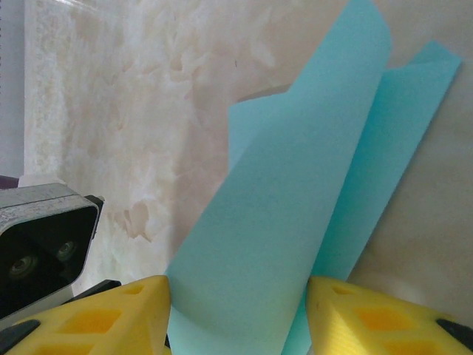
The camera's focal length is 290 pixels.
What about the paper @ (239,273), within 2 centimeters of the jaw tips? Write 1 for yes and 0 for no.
1

